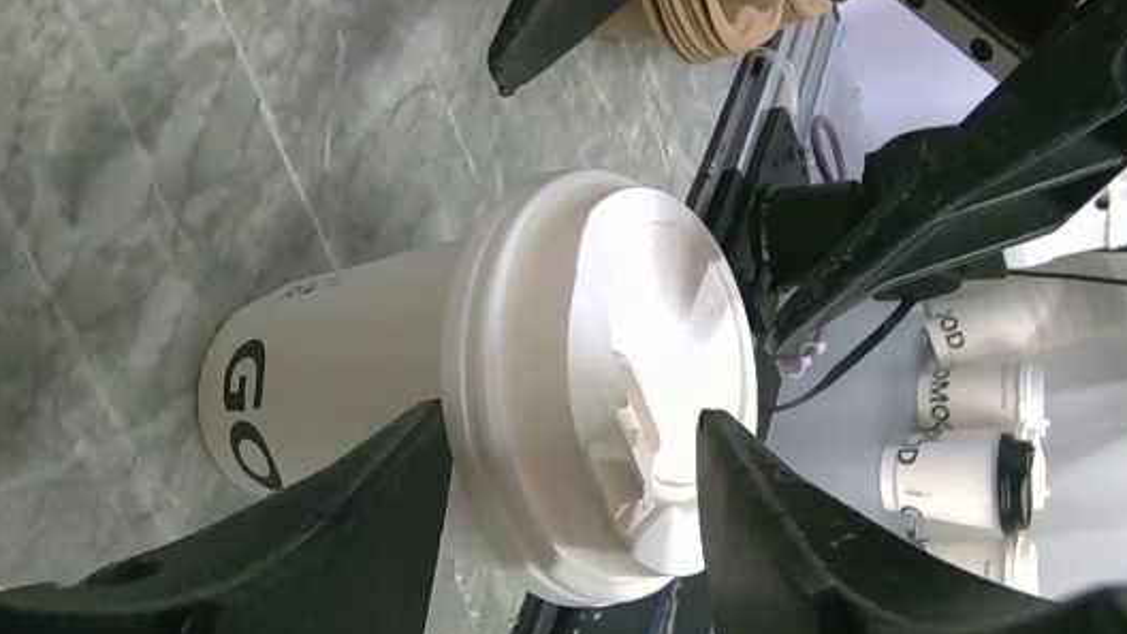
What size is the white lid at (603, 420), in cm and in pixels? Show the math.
Actual size ≈ 8.1 cm
Edge pixels: (572, 173), (626, 599)
Size in pixels = √((626 − 572)² + (599 − 173)²) = 429 px
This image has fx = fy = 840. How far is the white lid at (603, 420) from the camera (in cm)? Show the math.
Distance = focal length × actual size ÷ size in pixels = 840 × 8.1 ÷ 429 = 15.9 cm
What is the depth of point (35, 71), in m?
0.19
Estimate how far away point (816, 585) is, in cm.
7.3
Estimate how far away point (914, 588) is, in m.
0.07
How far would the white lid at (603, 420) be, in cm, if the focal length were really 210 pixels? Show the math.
Distance = focal length × actual size ÷ size in pixels = 210 × 8.1 ÷ 429 = 4.0 cm
